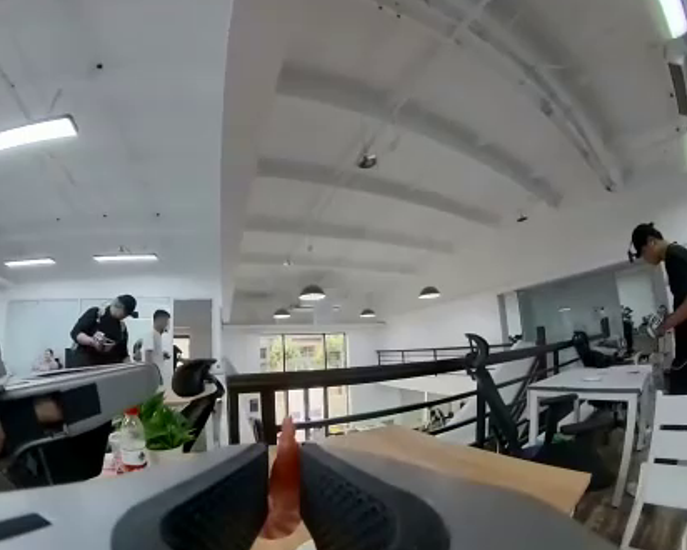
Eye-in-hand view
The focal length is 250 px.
Work out how much farther the spot at (327, 230) lies from the camera than the spot at (70, 165) does. Answer in feet. Return JSON.
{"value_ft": 10.1}

From where this photo was taken, how far away is the spot at (280, 265)? Answer in feet. Return JSON.
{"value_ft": 20.8}

Which is closer to where the photo was taken from, the spot at (310, 380) or the spot at (346, 140)? Return JSON.
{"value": "spot at (310, 380)"}

Along the viewing direction, how far away is the spot at (59, 277)? Answer in feet. Return JSON.
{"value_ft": 10.9}

